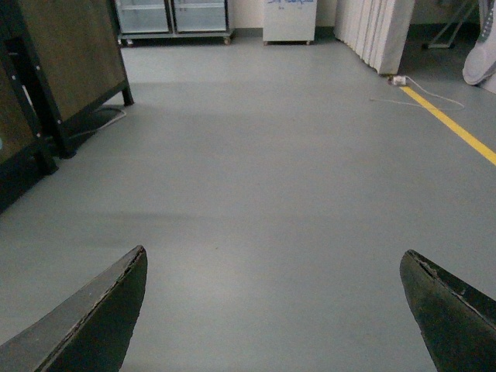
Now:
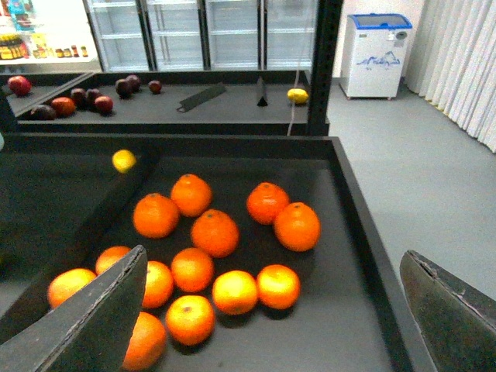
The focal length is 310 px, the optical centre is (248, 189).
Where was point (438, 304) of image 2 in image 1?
on the gripper
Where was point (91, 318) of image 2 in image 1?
on the gripper
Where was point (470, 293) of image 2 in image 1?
on the gripper
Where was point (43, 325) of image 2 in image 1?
on the gripper
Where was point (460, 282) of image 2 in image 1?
on the gripper
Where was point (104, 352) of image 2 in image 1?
on the gripper
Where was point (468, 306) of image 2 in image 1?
on the gripper
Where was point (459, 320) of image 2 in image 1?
on the gripper
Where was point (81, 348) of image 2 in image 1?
on the gripper
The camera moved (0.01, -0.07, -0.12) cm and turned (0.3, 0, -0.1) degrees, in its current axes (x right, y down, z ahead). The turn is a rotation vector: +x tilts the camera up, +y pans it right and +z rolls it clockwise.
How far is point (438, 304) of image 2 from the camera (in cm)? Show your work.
In image 1: it moves with the camera, so can't triangulate
Estimated depth: about 8.2 cm
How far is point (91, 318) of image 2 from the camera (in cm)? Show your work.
In image 1: it moves with the camera, so can't triangulate
Estimated depth: about 7.0 cm
